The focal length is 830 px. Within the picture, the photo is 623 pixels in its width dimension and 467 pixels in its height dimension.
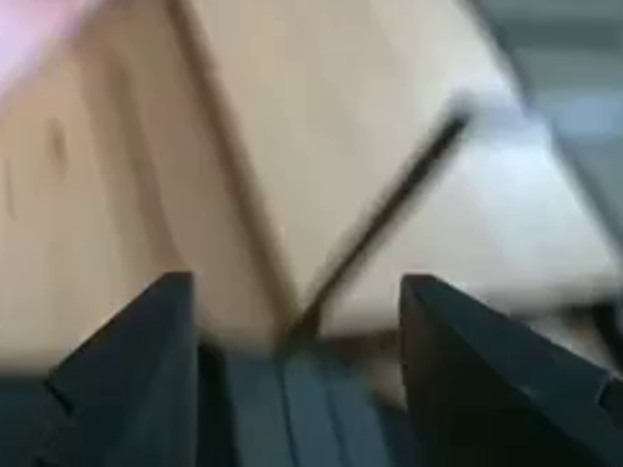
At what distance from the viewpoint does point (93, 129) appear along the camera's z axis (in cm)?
43.3

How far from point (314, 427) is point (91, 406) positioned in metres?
0.259

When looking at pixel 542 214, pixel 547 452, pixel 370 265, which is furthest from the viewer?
pixel 542 214

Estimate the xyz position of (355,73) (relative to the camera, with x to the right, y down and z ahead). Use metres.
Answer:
(0.024, -0.091, 0.471)

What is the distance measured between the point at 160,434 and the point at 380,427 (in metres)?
0.274

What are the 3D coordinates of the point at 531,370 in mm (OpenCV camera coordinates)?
(20, 12, 80)

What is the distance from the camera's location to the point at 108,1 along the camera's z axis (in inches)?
19.36

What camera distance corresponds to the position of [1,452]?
0.206ft

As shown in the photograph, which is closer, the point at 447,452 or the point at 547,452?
the point at 547,452

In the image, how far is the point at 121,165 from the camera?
427 millimetres

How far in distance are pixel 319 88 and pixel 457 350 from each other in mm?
377

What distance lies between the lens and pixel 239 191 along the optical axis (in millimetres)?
447

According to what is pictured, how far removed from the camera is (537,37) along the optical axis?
7.530ft

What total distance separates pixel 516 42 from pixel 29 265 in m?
2.054

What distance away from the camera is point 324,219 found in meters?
0.406

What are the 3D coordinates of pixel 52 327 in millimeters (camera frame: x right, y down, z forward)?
(-114, 41, 363)

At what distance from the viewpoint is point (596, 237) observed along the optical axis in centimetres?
47.4

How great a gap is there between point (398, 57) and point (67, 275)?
9.20 inches

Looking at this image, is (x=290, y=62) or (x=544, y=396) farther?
(x=290, y=62)

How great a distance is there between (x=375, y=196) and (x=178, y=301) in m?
0.336

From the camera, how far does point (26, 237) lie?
0.382 m

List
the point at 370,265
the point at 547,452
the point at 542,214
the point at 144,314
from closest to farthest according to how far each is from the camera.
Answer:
1. the point at 547,452
2. the point at 144,314
3. the point at 370,265
4. the point at 542,214
